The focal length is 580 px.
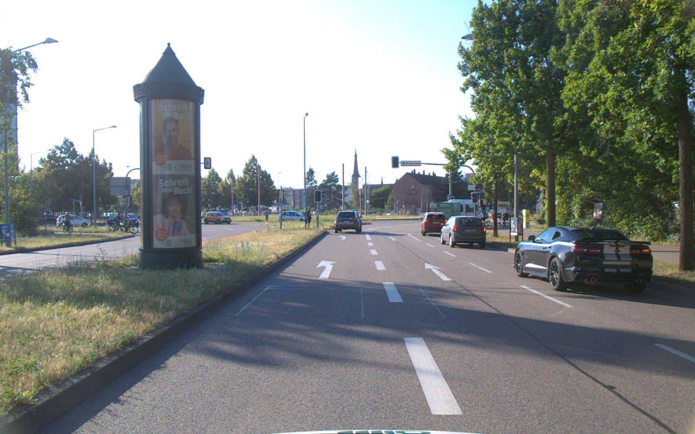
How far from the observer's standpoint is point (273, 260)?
16544 millimetres

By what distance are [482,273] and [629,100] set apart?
5437 mm

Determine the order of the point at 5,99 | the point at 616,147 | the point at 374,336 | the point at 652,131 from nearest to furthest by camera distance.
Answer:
the point at 374,336, the point at 652,131, the point at 616,147, the point at 5,99

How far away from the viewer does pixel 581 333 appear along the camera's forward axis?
25.9 ft

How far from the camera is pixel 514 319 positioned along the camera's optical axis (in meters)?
8.78

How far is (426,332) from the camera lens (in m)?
7.76

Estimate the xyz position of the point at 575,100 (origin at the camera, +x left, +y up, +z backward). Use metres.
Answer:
(-6.71, 3.28, -17.70)

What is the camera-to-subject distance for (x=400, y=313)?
9224 mm

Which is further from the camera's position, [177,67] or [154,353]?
[177,67]

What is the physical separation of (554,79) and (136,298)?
61.1 ft

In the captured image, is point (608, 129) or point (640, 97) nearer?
point (640, 97)

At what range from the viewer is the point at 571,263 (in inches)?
473

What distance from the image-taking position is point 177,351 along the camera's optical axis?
21.7 ft

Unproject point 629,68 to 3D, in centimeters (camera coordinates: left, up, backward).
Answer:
(-729, 365, -1542)

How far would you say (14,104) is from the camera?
26.1 m

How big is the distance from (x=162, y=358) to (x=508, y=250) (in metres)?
21.3

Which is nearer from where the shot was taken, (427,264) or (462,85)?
(427,264)

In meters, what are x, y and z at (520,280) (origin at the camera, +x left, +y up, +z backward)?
(-4.07, -1.55, -14.24)

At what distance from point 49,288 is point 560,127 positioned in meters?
20.0

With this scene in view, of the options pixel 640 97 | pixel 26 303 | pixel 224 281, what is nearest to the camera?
pixel 26 303

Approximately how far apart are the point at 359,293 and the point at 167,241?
534cm

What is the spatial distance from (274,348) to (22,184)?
5663 cm

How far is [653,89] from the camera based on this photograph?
13717mm
